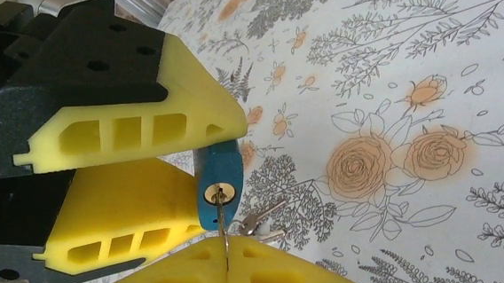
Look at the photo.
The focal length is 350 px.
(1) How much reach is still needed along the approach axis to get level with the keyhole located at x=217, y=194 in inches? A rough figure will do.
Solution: 1
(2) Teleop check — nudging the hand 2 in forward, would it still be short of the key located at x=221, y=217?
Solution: no
